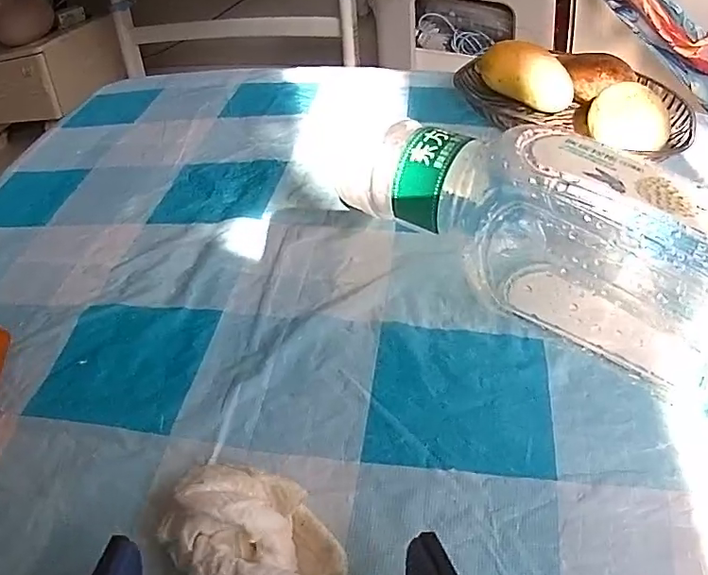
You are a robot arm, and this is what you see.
Q1. Tell me the distance from the viewpoint to the point at <94, 353>. Answer in mm. No need to be exact. Write numbers in words.
A1. One hundred eighty-two millimetres.

Q2. Tell me the distance from the viewpoint to the point at <325, 81>. Answer in mm. No need to be exact. Write numbers in words.
A2. Three hundred sixty-eight millimetres.

Q3. Tell me the distance from the viewpoint to the point at <75, 111>. Answer in mm. No need to be exact. Write numbers in words.
A3. Three hundred sixty-six millimetres.

Q4. Tell me the distance from the viewpoint to the point at <104, 4>. Answer in mm. No need to be exact. Write numbers in words.
A4. One thousand three hundred seventy-eight millimetres.

Q5. Tell me the distance from the viewpoint to the point at <20, 143>. Answer in mm. No need to be exact. Write numbers in words.
A5. One thousand four hundred sixty millimetres.

Q6. Tell me the distance from the viewpoint to the point at <592, 327>. Answer in mm. No need to be exact. Write numbers in words.
A6. One hundred seventy-four millimetres.

